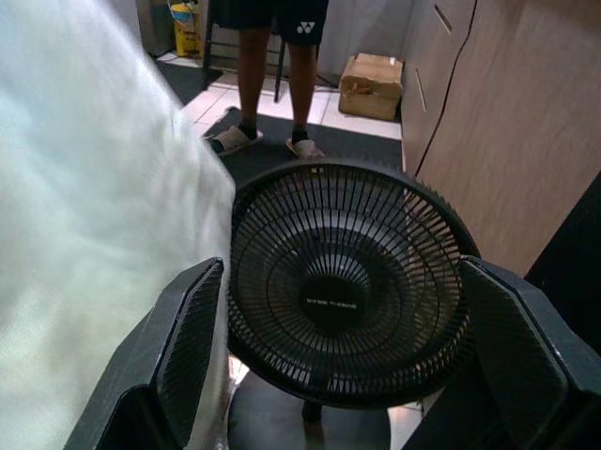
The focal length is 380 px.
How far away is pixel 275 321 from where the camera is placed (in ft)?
1.623

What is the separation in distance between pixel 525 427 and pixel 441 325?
1.283 ft

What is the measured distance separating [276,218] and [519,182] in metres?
0.382

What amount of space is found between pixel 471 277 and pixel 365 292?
34.4 centimetres

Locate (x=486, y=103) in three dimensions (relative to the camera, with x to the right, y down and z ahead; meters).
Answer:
(0.375, -0.236, 0.765)

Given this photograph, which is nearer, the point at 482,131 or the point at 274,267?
the point at 274,267

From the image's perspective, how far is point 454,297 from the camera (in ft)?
1.385

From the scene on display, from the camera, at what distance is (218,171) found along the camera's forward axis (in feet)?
1.085

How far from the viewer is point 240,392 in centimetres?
83.4

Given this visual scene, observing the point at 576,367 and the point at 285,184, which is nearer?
the point at 576,367

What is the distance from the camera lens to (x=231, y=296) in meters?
0.490

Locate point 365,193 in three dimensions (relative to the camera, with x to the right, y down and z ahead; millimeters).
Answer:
(68, -29, 395)

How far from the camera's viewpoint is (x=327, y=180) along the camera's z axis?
1.302 ft

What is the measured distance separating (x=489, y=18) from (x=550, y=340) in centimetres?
96.6

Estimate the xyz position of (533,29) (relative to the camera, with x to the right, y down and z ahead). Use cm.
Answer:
(37.5, -30.7, 61.4)

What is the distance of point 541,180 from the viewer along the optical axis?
1.663 feet

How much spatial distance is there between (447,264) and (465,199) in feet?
1.422

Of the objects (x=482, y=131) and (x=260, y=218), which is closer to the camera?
(x=260, y=218)

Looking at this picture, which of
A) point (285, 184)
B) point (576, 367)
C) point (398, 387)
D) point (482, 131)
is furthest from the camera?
point (482, 131)

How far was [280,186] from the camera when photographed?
414 millimetres

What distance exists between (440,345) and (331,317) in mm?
131

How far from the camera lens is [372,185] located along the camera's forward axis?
0.388m

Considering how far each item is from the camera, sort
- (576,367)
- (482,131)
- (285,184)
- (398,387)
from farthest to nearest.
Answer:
1. (482,131)
2. (398,387)
3. (285,184)
4. (576,367)
